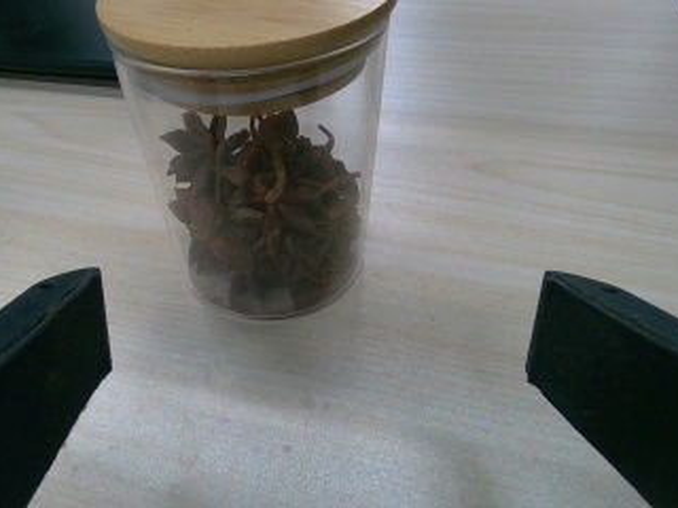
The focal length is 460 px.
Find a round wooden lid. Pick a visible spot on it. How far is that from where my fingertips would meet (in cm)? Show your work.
Where the fingertips would meet: at (309, 281), depth: about 11.2 cm
Round wooden lid: at (187, 34), depth: about 8.7 cm
Forward = object depth - fingertip depth = 8.7 - 11.2 = -2.5 cm
Right of the fingertips: about -2.5 cm
Down from the fingertips: about -4.8 cm
Total distance = sqrt(forward^2 + right^2 + down^2) = sqrt((-2.5)^2 + (-2.5)^2 + (-4.8)^2) = 6.0 cm
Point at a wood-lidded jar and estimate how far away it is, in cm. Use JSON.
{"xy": [248, 75], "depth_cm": 8.6}
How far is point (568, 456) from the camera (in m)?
0.11
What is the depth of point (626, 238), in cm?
15.7
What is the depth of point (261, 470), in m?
0.12
